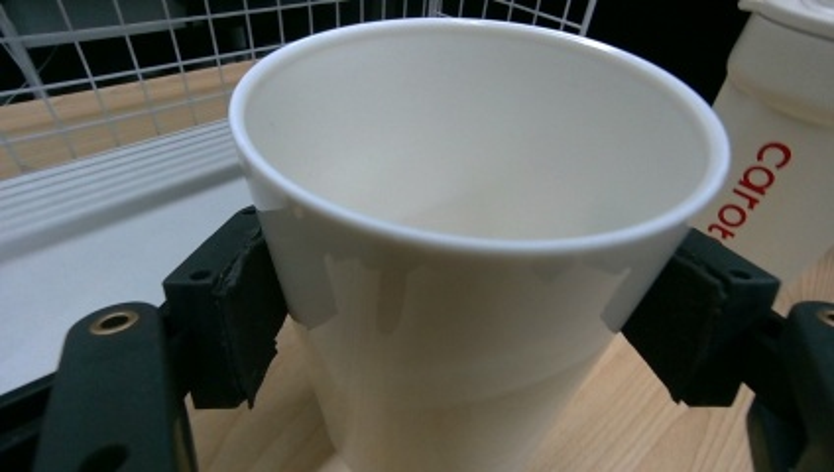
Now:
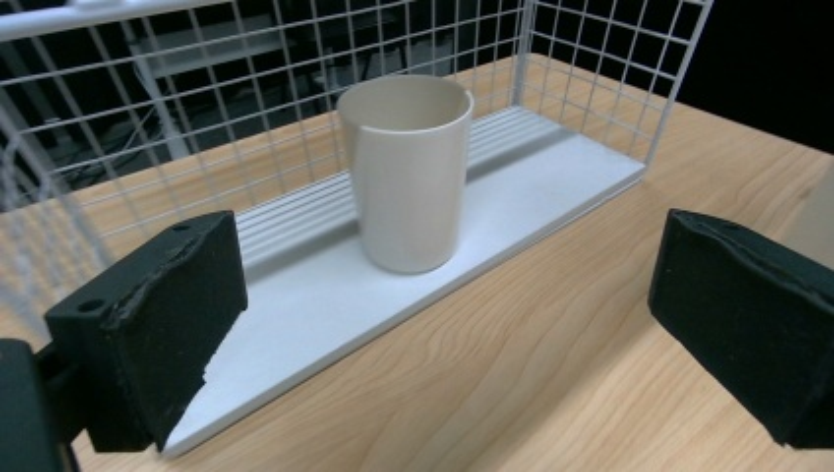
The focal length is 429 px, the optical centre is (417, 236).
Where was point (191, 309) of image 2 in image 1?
on the gripper
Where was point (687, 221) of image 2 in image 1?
on the gripper
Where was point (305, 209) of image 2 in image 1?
[183, 153]
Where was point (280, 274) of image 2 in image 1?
[141, 218]
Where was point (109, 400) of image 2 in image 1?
on the gripper
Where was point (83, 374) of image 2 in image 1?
on the gripper
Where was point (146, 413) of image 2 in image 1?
on the gripper
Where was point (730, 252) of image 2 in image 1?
on the gripper
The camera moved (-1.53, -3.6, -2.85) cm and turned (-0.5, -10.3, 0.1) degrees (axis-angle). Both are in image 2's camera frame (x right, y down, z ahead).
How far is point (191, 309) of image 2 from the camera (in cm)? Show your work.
Match in image 1: it moves with the camera, so can't triangulate
Depth: about 7.1 cm
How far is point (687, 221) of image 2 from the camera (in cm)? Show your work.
Match in image 1: it moves with the camera, so can't triangulate
Depth: about 7.7 cm
